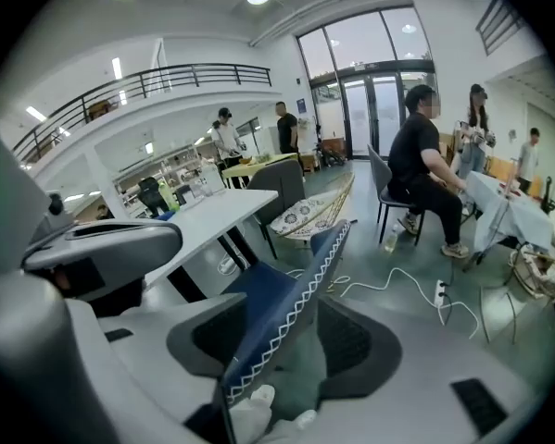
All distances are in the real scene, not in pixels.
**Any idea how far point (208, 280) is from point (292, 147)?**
255.5 cm.

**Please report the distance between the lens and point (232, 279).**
118.7 cm.

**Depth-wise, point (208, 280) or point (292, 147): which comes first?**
Point (208, 280).

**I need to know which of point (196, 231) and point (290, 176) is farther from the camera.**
Point (290, 176).

